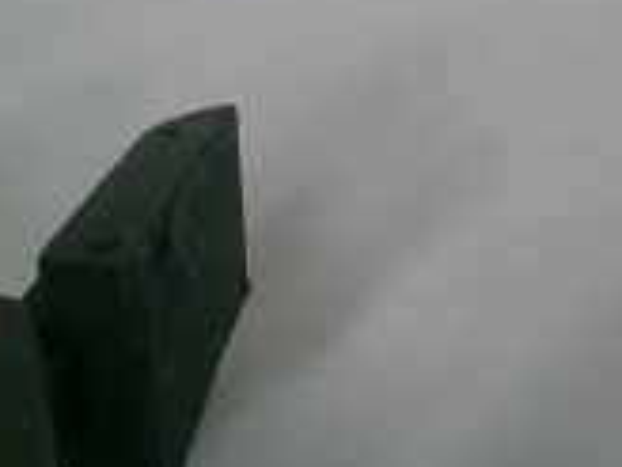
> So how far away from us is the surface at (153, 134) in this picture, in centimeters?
The depth is 9.3 centimeters.
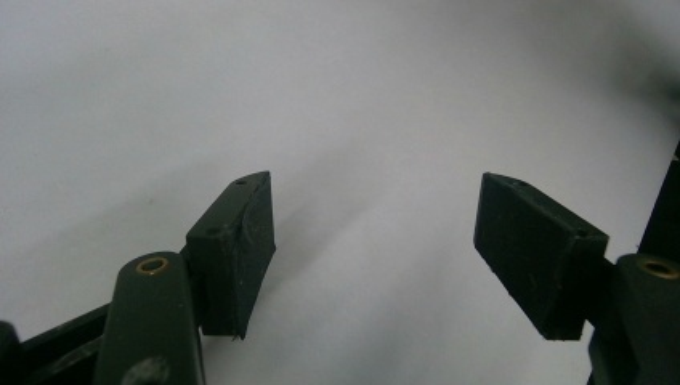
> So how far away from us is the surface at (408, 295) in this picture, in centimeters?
The depth is 14.7 centimeters.
